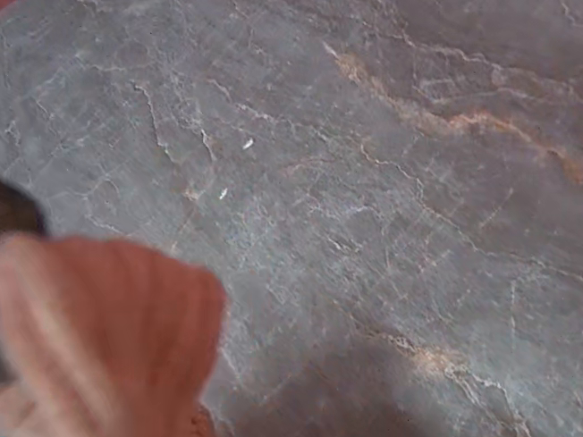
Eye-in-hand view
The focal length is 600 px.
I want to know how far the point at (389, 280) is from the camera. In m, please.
Maybe 0.259 meters.

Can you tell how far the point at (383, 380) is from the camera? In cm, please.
It's roughly 23.7 centimeters from the lens.

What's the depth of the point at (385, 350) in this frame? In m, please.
It's 0.243 meters away.

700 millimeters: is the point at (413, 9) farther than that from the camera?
no

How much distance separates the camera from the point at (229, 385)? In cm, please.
Approximately 27.0 centimeters.

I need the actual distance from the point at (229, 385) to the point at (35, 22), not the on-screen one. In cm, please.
30.8 centimeters or so.

